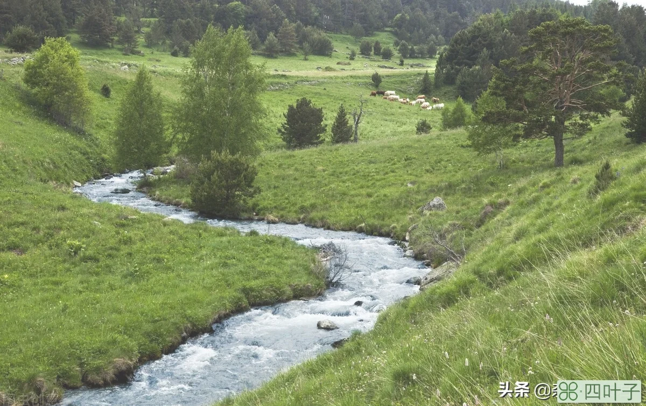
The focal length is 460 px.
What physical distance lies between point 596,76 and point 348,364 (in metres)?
28.9

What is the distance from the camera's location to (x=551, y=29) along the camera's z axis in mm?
28438

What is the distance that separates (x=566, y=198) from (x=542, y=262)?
19.2 feet

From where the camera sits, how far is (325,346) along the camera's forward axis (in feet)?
51.0

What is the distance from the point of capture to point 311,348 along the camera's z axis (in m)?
15.5

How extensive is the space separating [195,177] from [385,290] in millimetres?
19461

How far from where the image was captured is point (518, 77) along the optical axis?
3048 centimetres

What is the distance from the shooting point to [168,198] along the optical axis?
1465 inches

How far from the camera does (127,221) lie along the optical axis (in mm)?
25500

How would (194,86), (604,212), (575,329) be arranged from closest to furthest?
(575,329)
(604,212)
(194,86)

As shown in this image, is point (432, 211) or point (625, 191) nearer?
point (625, 191)

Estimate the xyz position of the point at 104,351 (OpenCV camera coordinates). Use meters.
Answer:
(-6.88, 4.70, 14.46)

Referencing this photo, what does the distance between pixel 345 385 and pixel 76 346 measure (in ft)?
34.5

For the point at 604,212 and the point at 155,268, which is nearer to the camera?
the point at 604,212

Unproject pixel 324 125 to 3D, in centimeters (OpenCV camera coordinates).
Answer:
(18, -1011, 5988)

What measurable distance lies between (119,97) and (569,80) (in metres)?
57.8

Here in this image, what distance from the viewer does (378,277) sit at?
22266mm

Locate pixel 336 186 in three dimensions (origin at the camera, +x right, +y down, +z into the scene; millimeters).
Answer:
(1156, -1360, 38656)

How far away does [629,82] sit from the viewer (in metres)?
72.9

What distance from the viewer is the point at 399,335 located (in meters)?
10.8

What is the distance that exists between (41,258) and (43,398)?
349 inches

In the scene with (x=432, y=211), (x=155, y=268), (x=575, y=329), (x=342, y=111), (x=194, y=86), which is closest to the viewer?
(x=575, y=329)

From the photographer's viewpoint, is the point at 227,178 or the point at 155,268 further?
the point at 227,178
